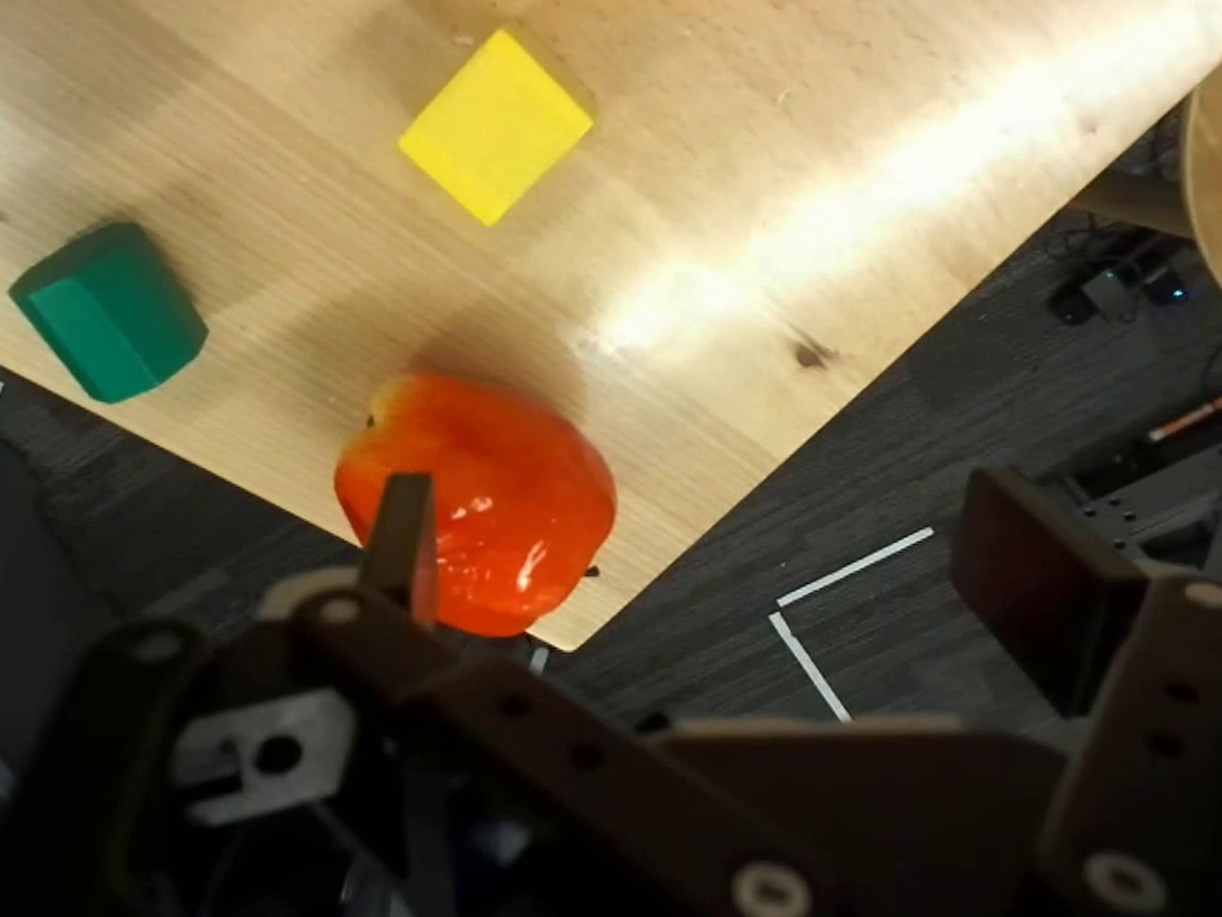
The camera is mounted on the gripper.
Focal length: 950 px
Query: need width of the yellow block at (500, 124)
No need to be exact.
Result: 4 centimeters
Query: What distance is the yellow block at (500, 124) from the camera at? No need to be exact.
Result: 25 centimeters
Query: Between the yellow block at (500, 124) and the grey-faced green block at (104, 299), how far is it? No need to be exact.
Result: 12 centimeters
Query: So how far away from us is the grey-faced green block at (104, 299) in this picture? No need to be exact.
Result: 27 centimeters
